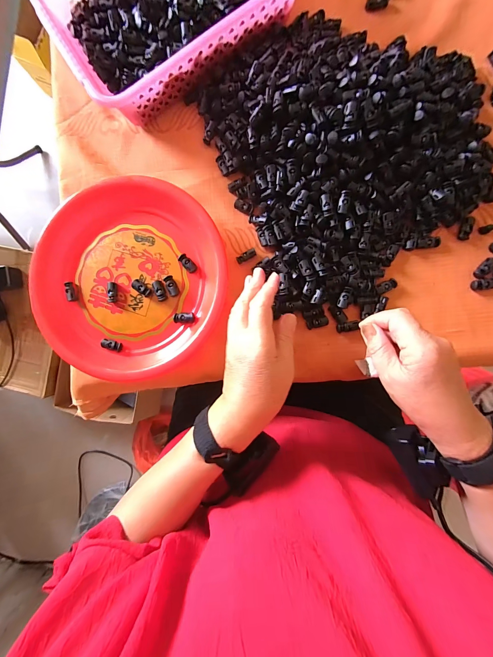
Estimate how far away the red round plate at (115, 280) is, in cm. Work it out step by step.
Opposite edges: (127, 176), (127, 385)
Actual span ≈ 28.2 cm
Apparent span = 385 - 176 = 209 px
Focal length ≈ 270 px
Depth = focal length * actual span / apparent span = 270 * 28.2 / 209 = 36.4 cm
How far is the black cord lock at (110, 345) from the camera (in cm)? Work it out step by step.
Opposite edges: (100, 343), (122, 348)
Actual span ≈ 3.0 cm
Apparent span = sqrt((122 - 100)^2 + (348 - 343)^2) = 23 px
Depth = focal length * actual span / apparent span = 270 * 3.0 / 23 = 35.2 cm
